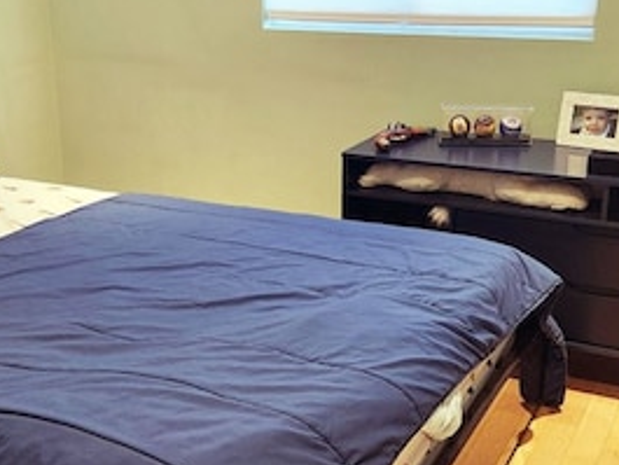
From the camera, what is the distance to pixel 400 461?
68.5 inches

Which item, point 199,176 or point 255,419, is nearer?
point 255,419

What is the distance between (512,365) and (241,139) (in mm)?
1678

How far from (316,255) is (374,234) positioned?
0.79 feet

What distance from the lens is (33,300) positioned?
207 cm

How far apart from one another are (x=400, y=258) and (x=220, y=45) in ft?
5.44

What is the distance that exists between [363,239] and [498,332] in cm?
52

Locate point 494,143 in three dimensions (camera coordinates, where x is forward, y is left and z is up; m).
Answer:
(3.13, -0.61, 0.29)

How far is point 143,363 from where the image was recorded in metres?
1.74

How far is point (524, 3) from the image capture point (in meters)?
3.20

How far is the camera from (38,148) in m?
3.99

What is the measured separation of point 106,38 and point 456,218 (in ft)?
5.66

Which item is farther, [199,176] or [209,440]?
[199,176]

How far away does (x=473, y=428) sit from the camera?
6.84ft

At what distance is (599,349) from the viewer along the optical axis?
9.58 ft

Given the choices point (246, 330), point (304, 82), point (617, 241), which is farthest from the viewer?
point (304, 82)

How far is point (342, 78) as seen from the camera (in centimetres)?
350

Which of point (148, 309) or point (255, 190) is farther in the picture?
point (255, 190)

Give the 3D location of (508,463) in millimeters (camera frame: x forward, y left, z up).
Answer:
(2556, -541, -633)

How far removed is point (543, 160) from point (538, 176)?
0.49 ft

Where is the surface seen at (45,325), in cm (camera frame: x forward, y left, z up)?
(192, 55, -20)

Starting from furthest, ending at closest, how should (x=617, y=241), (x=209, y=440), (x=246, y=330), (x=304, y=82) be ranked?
(x=304, y=82) → (x=617, y=241) → (x=246, y=330) → (x=209, y=440)

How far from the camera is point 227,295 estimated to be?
2091mm
